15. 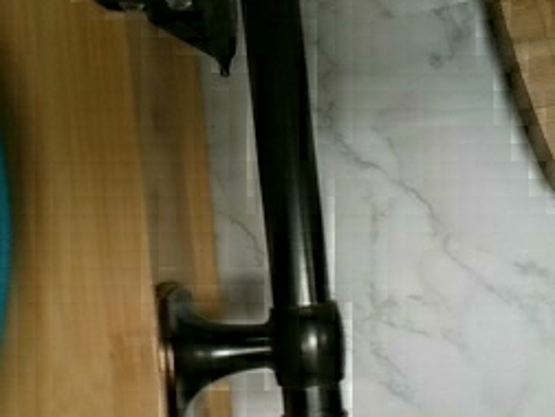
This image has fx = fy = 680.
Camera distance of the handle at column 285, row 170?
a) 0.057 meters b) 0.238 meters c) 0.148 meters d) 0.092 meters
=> b
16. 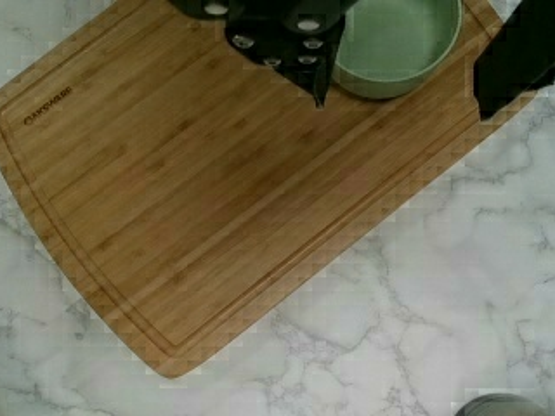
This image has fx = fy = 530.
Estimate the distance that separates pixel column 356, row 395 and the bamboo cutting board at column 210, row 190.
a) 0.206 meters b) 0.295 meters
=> a
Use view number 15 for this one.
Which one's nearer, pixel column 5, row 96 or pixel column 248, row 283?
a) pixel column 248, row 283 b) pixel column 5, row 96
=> b
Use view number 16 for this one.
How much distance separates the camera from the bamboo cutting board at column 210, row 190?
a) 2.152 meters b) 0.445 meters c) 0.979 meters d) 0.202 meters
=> b
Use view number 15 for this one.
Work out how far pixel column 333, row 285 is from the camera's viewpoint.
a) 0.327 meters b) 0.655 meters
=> a
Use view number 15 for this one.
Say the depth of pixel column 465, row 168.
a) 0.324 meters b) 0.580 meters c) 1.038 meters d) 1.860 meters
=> a
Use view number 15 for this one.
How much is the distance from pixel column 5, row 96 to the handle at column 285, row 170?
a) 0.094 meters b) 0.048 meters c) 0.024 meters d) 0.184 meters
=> a
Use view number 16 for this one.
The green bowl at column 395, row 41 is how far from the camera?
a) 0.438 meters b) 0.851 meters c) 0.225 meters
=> a
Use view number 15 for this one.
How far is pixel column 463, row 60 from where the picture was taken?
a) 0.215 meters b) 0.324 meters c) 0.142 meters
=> b
